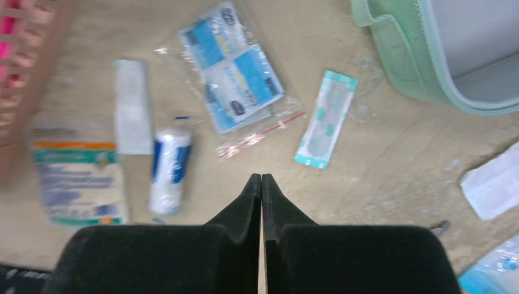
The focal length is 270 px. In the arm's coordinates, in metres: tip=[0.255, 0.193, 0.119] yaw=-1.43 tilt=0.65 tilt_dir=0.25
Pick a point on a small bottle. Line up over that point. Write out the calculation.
Small bottle: pixel (174, 139)
Going straight down, the gripper lands at: (272, 138)
Offset right in the picture: about -0.084 m
Offset up in the picture: about 0.005 m
Picture right, in the arm's axes = (cos(yaw), sin(yaw)) = (cos(-1.43), sin(-1.43)) = (0.140, -0.990)
Picture up, in the arm's axes = (-sin(yaw), cos(yaw)) = (0.990, 0.140)
Move = offset right * picture right + offset up * picture up = -0.084 * (0.140, -0.990) + 0.005 * (0.990, 0.140) = (-0.007, 0.084) m
New position = tip + move = (0.255, 0.193) + (-0.007, 0.084) = (0.248, 0.277) m
Distance to move = sqrt((-0.007)^2 + 0.084^2) = 0.084 m
Lined up to begin with (within 0.02 m)? 0.084 >= 0.02, so no
